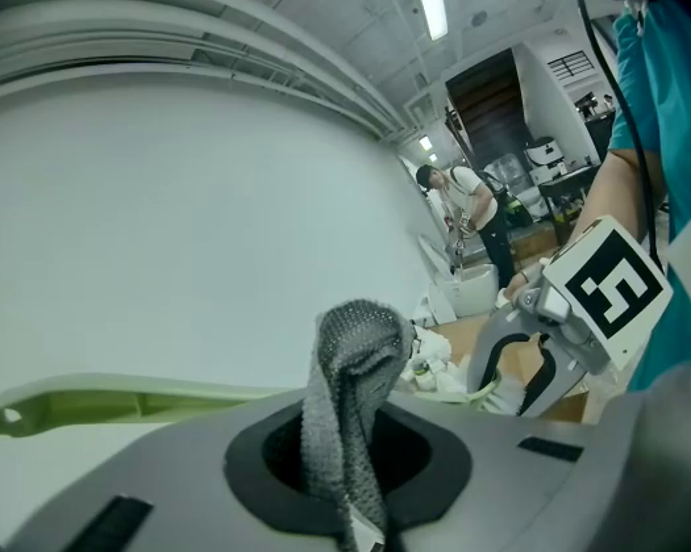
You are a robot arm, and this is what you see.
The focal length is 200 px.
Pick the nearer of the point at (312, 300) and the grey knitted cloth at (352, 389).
grey knitted cloth at (352, 389)
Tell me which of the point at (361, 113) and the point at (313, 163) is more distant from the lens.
point at (361, 113)
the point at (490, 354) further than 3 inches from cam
yep
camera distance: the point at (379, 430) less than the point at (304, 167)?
yep
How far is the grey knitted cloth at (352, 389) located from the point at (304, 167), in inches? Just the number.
46.1
